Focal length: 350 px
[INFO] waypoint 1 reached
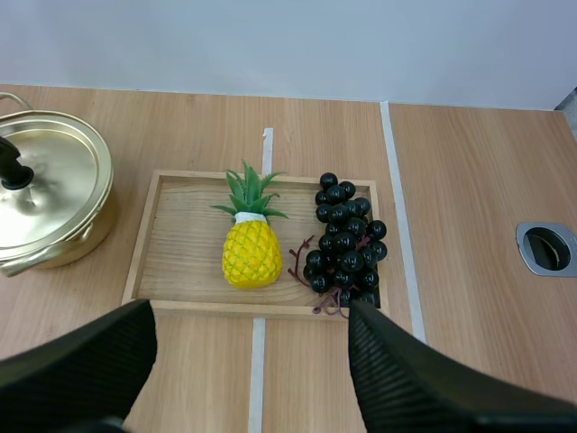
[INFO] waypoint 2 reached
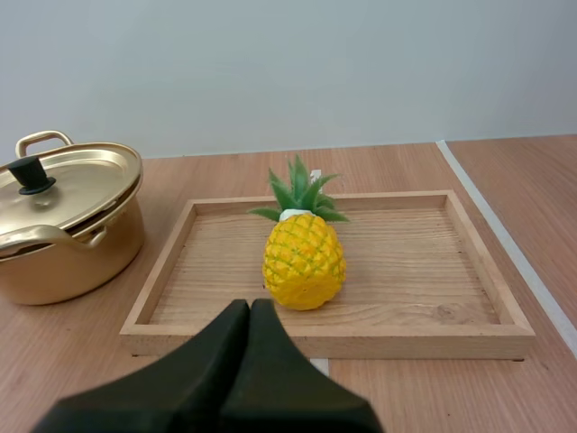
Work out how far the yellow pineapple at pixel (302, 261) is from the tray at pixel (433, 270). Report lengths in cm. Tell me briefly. About 11.8 centimetres, straight-line.
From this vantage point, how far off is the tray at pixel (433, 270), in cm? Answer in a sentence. The tray at pixel (433, 270) sits about 27.3 centimetres away.
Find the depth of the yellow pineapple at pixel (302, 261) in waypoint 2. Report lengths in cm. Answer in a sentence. It's 21.8 centimetres away.
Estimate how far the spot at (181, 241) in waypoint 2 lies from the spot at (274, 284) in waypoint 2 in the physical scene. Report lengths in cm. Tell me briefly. roughly 12.9 centimetres
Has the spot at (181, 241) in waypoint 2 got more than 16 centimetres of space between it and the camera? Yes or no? Yes.
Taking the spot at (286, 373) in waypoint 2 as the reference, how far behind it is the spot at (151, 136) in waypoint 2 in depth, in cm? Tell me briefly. 41.3 centimetres.
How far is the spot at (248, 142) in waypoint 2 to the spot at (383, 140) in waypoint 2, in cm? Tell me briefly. About 18.3 centimetres.
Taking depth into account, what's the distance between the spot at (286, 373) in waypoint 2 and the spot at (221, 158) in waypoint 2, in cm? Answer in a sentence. That's roughly 43.6 centimetres.
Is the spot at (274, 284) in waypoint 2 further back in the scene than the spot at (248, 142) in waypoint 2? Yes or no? No.
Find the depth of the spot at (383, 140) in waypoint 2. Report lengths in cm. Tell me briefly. Maybe 46.7 centimetres.
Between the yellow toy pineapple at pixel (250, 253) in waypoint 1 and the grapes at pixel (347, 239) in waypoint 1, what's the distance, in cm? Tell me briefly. Looks like 9.2 centimetres.
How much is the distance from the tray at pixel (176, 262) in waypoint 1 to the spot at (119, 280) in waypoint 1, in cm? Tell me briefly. Straight line: 6.3 centimetres.
